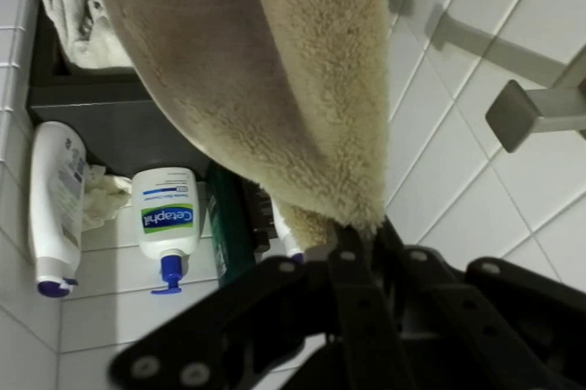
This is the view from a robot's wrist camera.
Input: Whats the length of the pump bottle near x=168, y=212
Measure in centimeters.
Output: 19.9 cm end to end.
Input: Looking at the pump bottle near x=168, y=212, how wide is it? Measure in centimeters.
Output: I'd put it at 9.1 cm.
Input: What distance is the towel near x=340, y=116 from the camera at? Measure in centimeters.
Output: The depth is 13.4 cm.
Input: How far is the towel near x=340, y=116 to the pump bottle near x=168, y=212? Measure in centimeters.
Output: Roughly 57.3 cm in a straight line.
